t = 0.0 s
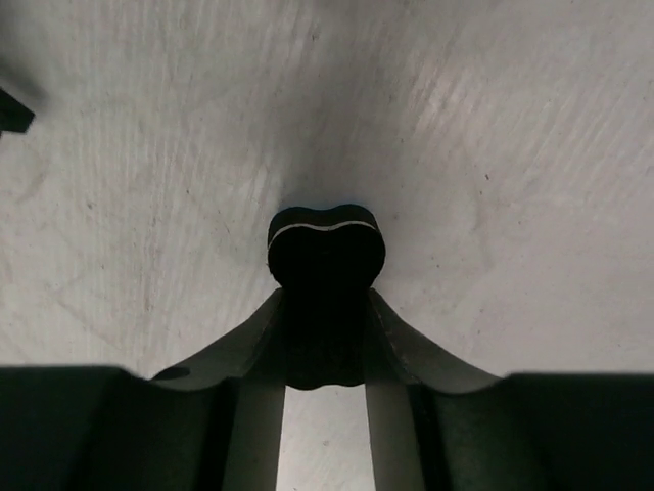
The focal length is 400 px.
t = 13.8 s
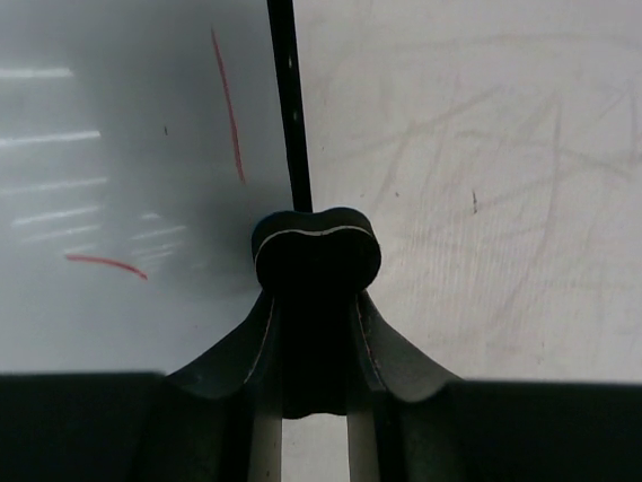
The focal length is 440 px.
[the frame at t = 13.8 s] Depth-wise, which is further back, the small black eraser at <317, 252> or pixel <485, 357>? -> pixel <485, 357>
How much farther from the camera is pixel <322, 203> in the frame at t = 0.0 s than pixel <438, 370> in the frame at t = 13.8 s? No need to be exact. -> 7 centimetres
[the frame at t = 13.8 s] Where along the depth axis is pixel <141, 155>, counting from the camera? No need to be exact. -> about 21 centimetres
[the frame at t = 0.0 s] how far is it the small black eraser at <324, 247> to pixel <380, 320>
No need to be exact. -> about 3 centimetres
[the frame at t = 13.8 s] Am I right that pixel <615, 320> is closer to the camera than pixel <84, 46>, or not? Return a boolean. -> false
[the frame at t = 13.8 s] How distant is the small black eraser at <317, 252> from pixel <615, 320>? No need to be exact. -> about 23 centimetres
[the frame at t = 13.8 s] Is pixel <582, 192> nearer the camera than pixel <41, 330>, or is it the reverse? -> pixel <41, 330>
